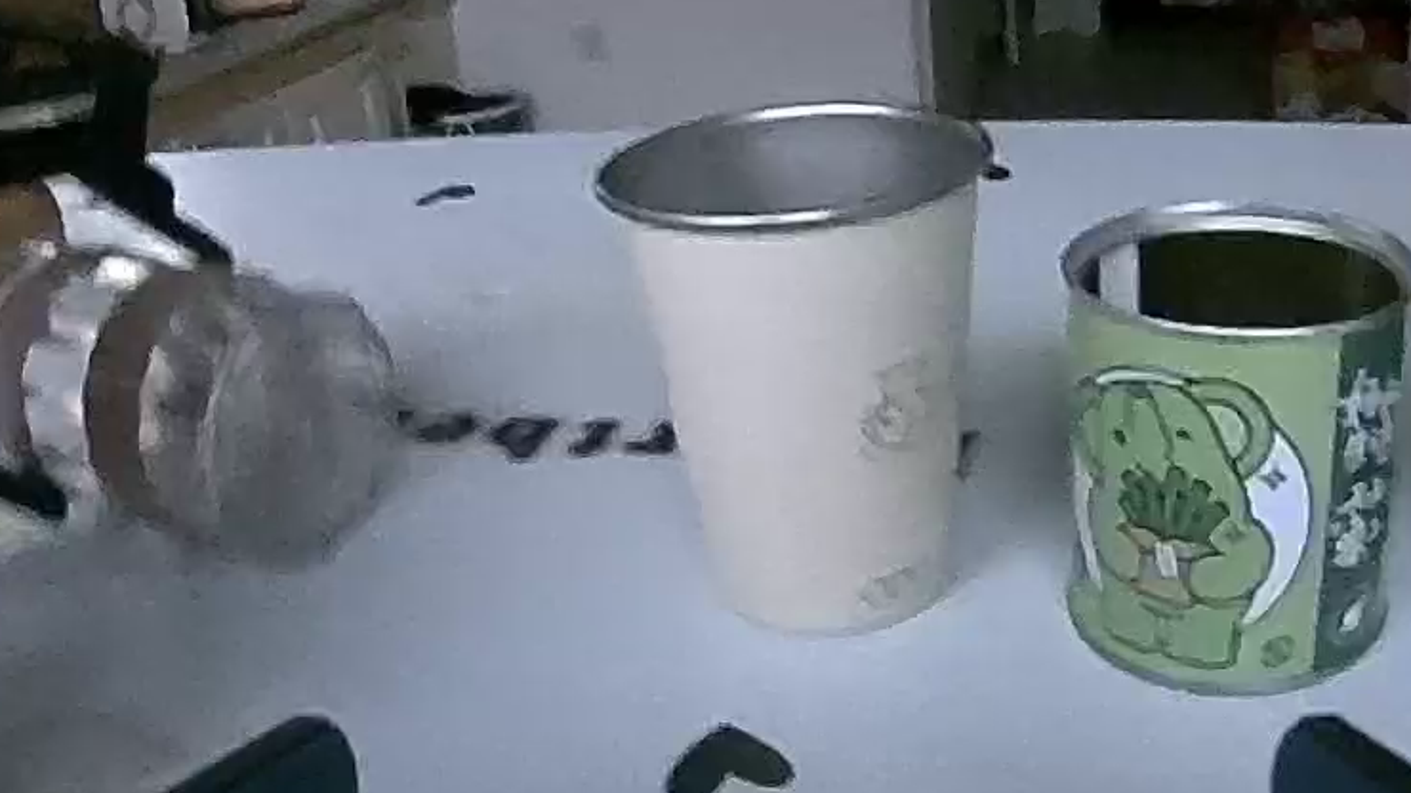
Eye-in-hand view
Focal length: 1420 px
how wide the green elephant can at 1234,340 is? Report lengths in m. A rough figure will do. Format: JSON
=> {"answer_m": 0.06}
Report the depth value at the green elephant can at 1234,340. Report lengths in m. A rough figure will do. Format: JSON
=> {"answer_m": 0.24}
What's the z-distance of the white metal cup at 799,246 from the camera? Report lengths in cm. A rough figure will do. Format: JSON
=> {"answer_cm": 25}
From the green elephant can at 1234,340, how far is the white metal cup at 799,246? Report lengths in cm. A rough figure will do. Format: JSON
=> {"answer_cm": 8}
